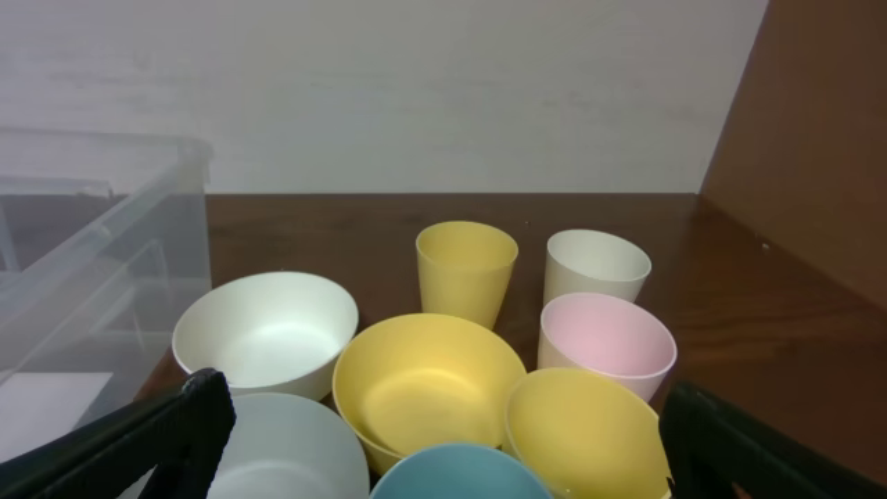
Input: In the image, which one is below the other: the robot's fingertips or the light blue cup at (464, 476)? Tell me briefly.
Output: In the image, the light blue cup at (464, 476) is below the robot's fingertips.
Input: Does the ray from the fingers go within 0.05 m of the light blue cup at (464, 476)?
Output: nope
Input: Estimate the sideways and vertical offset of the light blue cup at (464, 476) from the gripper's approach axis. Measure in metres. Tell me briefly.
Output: Move the gripper 0.011 m right and 0.101 m down.
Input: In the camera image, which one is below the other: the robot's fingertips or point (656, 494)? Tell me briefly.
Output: In the camera image, point (656, 494) is below the robot's fingertips.
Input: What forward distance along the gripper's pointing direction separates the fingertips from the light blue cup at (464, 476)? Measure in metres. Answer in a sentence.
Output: In the pointing direction, the distance still to close between the jaws and the light blue cup at (464, 476) is 0.065 m.
